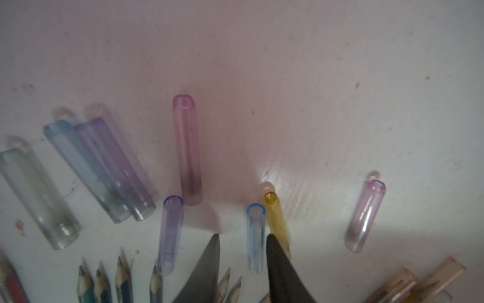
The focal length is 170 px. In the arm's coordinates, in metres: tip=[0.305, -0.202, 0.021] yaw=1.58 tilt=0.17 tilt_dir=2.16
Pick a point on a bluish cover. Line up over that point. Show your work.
Bluish cover: at (256, 239)
Spot straight below the gripper: (241, 231)
Offset right in the image: about 0.010 m
Offset up in the image: about -0.008 m
Image right, in the arm's axes = (cos(yaw), sin(yaw)) = (cos(1.58), sin(1.58)) = (-0.009, 1.000)
Image up, in the arm's axes = (-sin(yaw), cos(yaw)) = (-1.000, -0.009)
Move = offset right * image right + offset up * image up = 0.010 * (-0.009, 1.000) + (-0.008) * (-1.000, -0.009) = (0.008, 0.010) m
New position = tip + move = (0.305, -0.202) + (0.008, 0.010) = (0.313, -0.192) m
Distance to move = sqrt(0.008^2 + 0.010^2) = 0.013 m
Lined up to begin with (within 0.02 m)? 0.013 < 0.02, so yes
